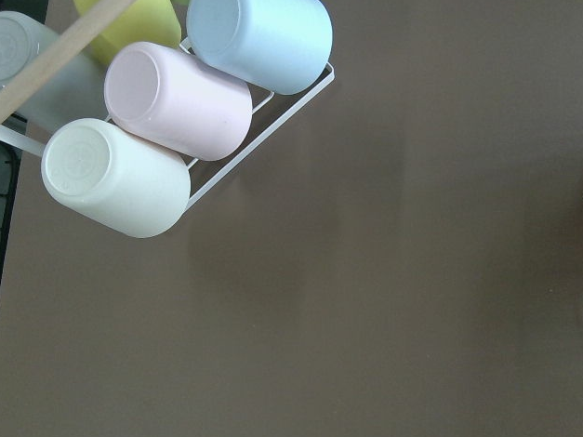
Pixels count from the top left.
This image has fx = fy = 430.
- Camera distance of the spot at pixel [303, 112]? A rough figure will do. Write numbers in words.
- forty-two centimetres
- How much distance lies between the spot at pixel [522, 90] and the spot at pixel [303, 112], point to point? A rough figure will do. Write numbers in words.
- twenty centimetres
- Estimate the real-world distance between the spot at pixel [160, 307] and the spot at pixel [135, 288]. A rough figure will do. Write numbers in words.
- three centimetres
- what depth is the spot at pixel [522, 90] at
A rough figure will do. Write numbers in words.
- thirty-nine centimetres
